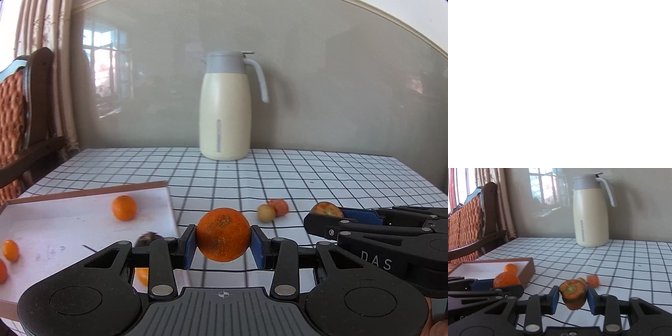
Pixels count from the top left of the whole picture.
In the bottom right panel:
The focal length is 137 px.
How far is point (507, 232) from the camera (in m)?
0.82
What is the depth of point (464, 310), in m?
0.07
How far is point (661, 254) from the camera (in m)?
0.39
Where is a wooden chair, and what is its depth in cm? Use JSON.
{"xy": [466, 228], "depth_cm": 76.9}
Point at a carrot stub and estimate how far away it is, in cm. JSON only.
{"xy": [573, 294], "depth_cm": 13.3}
